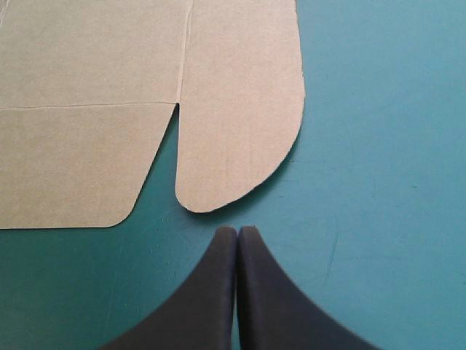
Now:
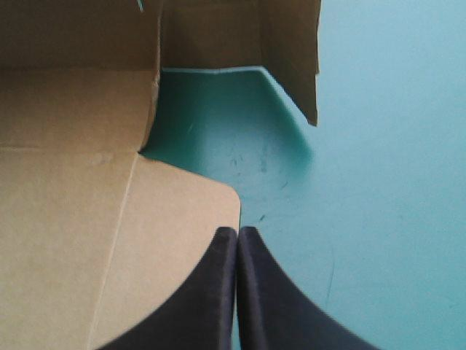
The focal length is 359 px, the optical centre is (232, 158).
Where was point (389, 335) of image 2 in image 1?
[395, 311]
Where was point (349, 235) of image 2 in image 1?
[356, 204]
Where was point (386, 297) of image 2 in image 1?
[393, 271]
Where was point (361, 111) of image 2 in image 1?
[376, 70]
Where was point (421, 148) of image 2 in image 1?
[441, 112]
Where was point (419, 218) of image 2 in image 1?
[434, 188]
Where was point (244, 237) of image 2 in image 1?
on the gripper
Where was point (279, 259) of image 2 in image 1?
[278, 227]
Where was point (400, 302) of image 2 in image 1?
[408, 276]
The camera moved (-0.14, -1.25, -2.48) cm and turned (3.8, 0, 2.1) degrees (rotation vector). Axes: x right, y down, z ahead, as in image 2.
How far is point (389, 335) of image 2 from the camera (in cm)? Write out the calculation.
Same point in image 1: (395, 311)
Lens distortion: small
Corrected for the turn = (395, 311) rotated by (-3.8, 0, -2.1) degrees = (406, 334)
Disparity in x = 406 - 389 = 17 px
Pixels from centre = 406 - 232 = 174 px
Depth = (focal length * move right - pixels from centre * move ahead) / disparity = (359 * (-0.14) - 174 * (-2.48)) / 17 = (-50.26 - (-431.52)) / 17 = 381.26 / 17 = 22.4 cm
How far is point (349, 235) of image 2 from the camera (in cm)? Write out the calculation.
Same point in image 1: (356, 204)
Lens distortion: small
Corrected for the turn = (356, 204) rotated by (-3.8, 0, -2.1) degrees = (359, 224)
Disparity in y = 224 - 235 = -11 px
Pixels from centre = 224 - 158 = 66 px
Depth = (focal length * move down - pixels from centre * move ahead) / disparity = (359 * (-1.25) - 66 * (-2.48)) / (-11) = (-448.75 - (-163.68)) / (-11) = -285.07 / (-11) = 25.9 cm
